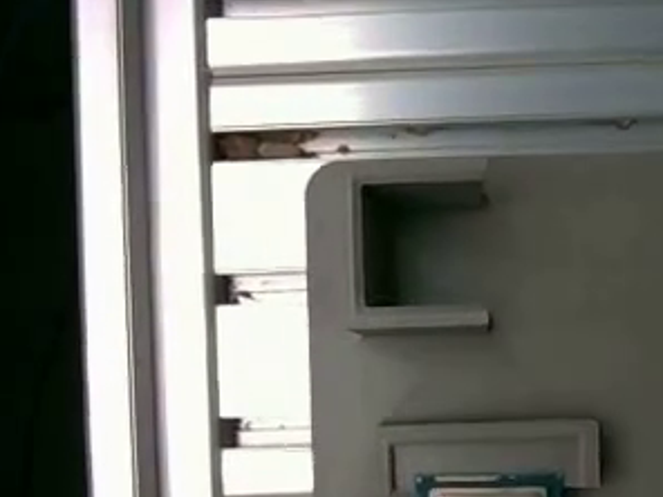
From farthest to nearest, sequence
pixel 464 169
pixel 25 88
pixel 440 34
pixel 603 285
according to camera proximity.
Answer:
pixel 25 88 → pixel 440 34 → pixel 603 285 → pixel 464 169

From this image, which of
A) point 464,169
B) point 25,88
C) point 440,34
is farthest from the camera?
point 25,88

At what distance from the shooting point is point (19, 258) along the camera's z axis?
1147 millimetres

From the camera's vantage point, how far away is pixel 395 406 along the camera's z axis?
0.236 m

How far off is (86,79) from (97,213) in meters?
0.038

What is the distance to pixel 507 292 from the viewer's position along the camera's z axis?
236 mm

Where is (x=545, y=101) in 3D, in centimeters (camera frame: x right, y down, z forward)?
(5.9, -4.1, 24.7)

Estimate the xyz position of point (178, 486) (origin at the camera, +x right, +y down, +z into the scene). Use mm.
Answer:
(-43, 67, 249)

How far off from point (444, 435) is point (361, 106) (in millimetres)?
94

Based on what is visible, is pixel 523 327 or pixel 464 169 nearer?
pixel 464 169

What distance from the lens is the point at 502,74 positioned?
250mm

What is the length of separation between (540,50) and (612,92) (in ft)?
0.076

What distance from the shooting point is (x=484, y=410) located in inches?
9.15

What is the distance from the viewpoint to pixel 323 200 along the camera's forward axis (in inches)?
9.70

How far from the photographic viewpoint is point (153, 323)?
0.841 ft

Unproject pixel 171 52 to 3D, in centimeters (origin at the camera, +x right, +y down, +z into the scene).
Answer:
(-4.3, -5.4, 26.4)

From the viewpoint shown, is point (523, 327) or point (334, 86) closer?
point (523, 327)

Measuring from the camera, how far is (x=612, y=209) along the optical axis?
23.4 centimetres

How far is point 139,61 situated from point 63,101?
946mm

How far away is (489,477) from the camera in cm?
21.9

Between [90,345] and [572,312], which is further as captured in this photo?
[90,345]

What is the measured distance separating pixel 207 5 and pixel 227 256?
0.071 meters

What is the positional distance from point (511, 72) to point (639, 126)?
0.126 ft
